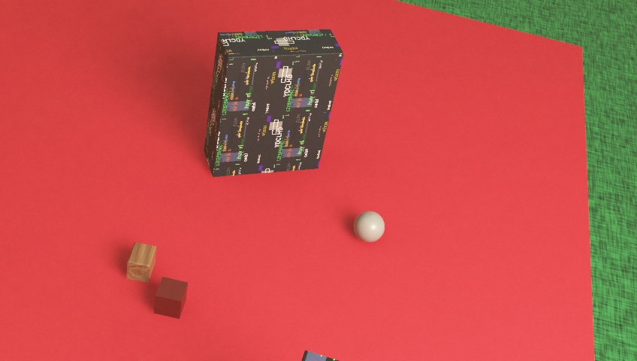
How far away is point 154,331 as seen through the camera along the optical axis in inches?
45.72

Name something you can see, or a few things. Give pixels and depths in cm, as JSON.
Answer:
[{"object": "ball", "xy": [369, 226], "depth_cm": 130.9}, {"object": "block", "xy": [141, 262], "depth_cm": 119.6}]

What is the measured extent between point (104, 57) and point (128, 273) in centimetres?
47.9

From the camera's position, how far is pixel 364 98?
159.1 cm

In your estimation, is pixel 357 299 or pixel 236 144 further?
pixel 236 144

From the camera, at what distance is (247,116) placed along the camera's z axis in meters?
1.327

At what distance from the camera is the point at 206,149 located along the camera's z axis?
1408mm

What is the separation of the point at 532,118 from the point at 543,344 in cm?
49.7

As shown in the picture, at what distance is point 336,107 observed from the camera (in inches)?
61.34

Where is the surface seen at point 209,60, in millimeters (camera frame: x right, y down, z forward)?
(-180, -197, 1597)

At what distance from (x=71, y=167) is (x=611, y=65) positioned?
247.3 cm

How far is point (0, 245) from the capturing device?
1.221m

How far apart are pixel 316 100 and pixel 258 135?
0.312 ft

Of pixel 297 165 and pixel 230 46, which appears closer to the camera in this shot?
pixel 230 46

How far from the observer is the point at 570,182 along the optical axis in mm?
1516

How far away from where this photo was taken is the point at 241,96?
1299 millimetres

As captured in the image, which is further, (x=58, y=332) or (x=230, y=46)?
(x=230, y=46)

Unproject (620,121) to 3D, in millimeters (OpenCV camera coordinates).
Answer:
(972, -190, 3127)
